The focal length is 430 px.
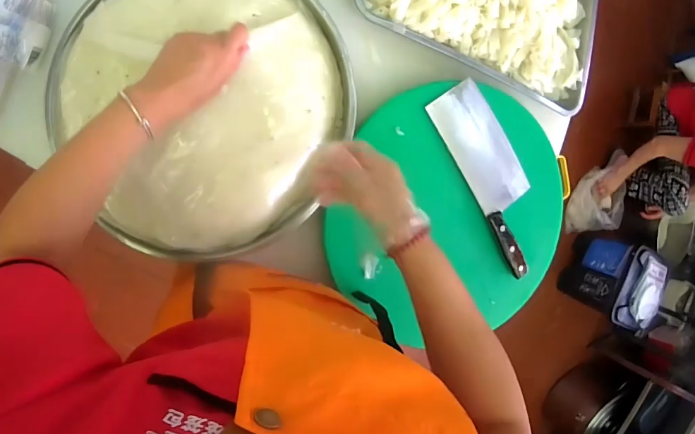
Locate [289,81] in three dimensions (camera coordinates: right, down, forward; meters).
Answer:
(-0.074, -0.175, 0.541)

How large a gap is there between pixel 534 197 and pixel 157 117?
57.4 cm

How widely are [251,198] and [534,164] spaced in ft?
1.478

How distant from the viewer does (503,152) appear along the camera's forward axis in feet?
2.078

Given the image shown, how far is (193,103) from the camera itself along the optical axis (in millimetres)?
433

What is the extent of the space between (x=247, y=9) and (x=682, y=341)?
92.34 inches

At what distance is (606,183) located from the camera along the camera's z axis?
4.950ft

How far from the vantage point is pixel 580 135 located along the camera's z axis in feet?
5.042

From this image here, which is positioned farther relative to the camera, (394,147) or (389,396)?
(394,147)

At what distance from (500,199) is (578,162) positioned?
1.190 metres

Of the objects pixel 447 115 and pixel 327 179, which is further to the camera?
pixel 447 115

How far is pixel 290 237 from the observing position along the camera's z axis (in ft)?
1.889

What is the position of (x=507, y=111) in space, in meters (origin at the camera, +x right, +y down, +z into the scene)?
(0.259, -0.159, 0.644)

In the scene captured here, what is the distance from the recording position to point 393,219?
44.5 centimetres

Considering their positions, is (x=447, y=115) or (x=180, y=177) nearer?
(x=180, y=177)

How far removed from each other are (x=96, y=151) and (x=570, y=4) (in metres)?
0.774

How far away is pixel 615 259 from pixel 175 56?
163.8 cm

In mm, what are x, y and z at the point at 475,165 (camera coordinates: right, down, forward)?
(191, -71, 623)

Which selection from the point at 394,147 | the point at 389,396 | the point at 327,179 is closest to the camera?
the point at 389,396

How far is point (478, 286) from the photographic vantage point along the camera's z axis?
0.686 metres

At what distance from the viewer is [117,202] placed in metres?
0.513

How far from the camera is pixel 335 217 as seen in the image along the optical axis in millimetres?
591

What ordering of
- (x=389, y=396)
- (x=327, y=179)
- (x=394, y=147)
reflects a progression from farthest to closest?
(x=394, y=147) → (x=327, y=179) → (x=389, y=396)
